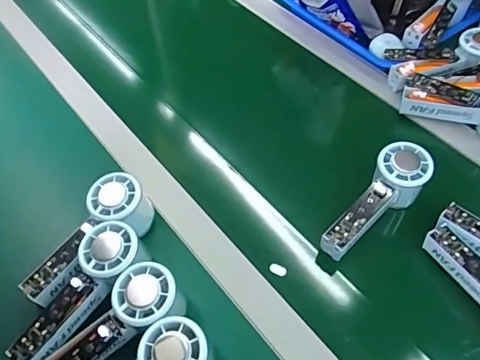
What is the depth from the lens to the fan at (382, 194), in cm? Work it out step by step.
Edges: (420, 145), (334, 260)
Physical span across the view ≈ 16.0 cm
Span in pixels = sqrt((420 - 334)^2 + (260 - 145)^2) = 144 px
Focal length ≈ 430 px
Depth = focal length * physical span / span in pixels = 430 * 16.0 / 144 = 47.8 cm
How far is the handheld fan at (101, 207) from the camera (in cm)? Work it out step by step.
Edges: (17, 286), (144, 195)
Physical span across the view ≈ 16.3 cm
Span in pixels = sqrt((144 - 17)^2 + (286 - 195)^2) = 156 px
Depth = focal length * physical span / span in pixels = 430 * 16.3 / 156 = 44.9 cm
